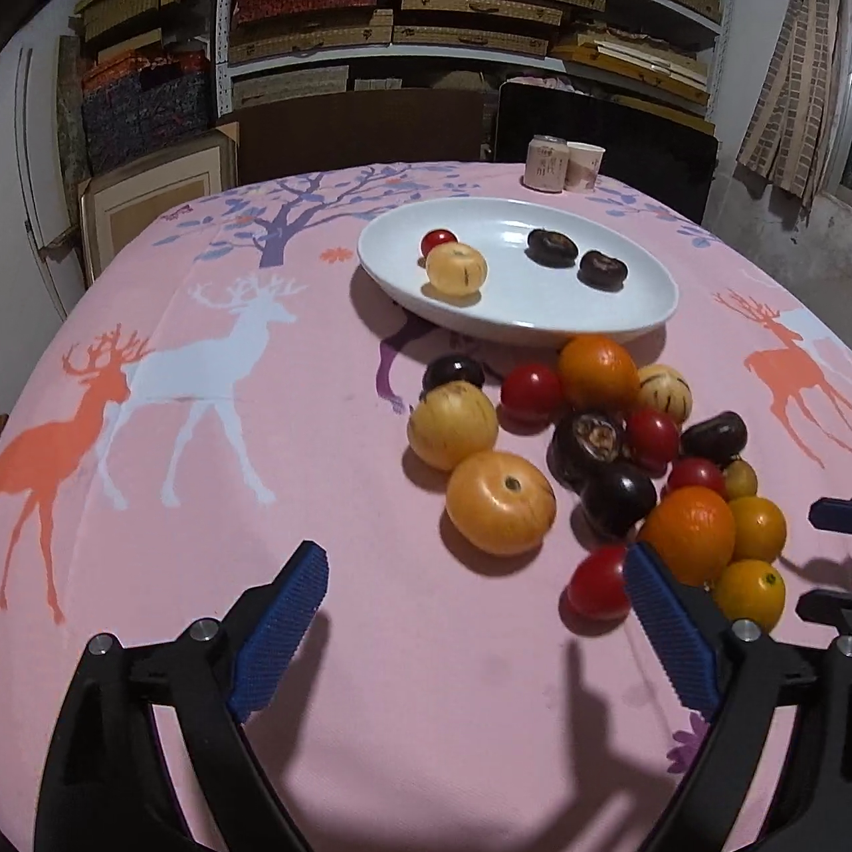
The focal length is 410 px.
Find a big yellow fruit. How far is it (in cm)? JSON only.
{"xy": [501, 502], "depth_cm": 15.0}
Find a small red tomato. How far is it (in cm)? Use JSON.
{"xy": [597, 589], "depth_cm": 13.5}
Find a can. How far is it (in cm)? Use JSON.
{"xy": [545, 163], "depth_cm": 51.5}
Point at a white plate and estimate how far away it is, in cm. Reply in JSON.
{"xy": [547, 313], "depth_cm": 28.2}
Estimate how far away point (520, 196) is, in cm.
52.1
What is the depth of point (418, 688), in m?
0.125
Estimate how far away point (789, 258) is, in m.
1.149
